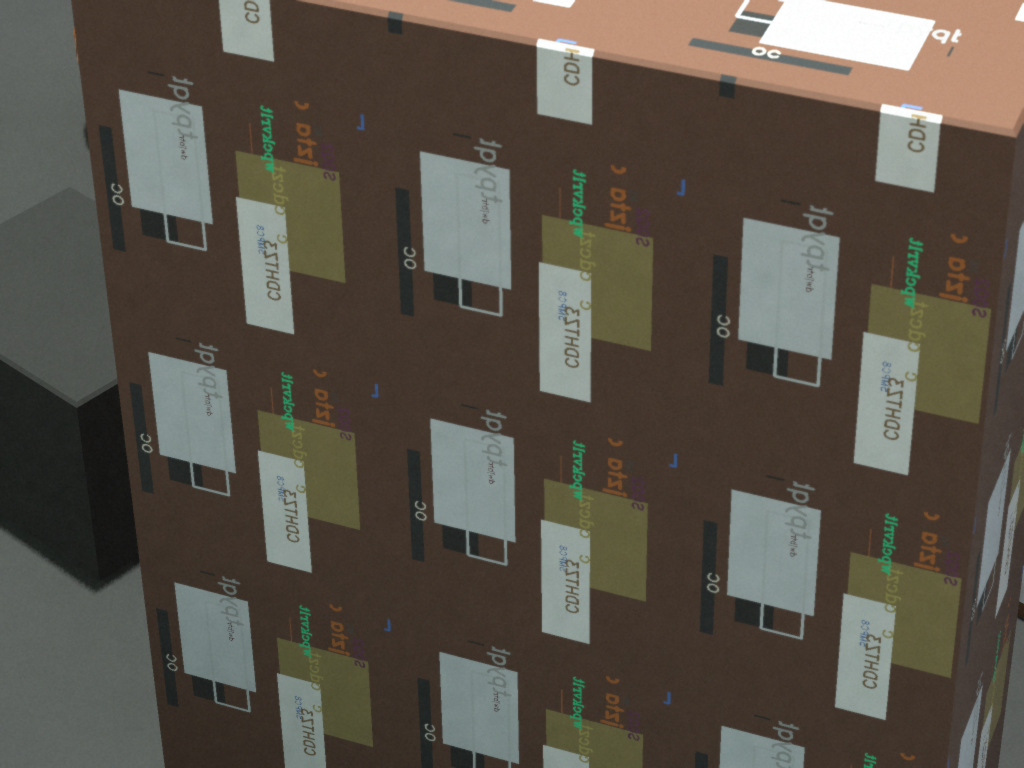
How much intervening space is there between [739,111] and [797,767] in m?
0.137

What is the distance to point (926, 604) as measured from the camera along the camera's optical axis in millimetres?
484

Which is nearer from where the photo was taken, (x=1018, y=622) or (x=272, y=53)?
(x=272, y=53)

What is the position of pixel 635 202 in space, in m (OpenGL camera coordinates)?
(0.020, 0.029, -0.458)

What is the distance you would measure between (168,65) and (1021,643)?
25.0 cm

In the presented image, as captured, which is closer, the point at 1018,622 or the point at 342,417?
the point at 342,417

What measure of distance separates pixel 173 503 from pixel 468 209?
4.05 inches

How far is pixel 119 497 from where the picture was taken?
0.637m

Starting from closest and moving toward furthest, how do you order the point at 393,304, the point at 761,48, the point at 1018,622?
1. the point at 761,48
2. the point at 393,304
3. the point at 1018,622

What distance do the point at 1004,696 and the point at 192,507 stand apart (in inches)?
6.48

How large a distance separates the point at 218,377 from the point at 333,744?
88 millimetres

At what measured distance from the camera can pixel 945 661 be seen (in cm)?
49.0

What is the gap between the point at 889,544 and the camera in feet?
1.574

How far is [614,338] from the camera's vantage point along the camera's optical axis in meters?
0.476

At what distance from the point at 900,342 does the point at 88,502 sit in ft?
0.778

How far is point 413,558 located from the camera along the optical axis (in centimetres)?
52.5

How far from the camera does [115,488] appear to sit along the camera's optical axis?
24.99 inches

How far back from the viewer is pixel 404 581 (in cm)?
52.9

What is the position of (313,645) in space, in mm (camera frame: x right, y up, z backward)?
(-38, -50, -549)

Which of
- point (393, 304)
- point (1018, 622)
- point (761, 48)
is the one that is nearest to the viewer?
point (761, 48)

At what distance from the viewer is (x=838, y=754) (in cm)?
51.3

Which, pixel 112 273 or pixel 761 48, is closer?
pixel 761 48

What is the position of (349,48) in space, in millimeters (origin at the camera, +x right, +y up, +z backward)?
(-26, 54, -462)
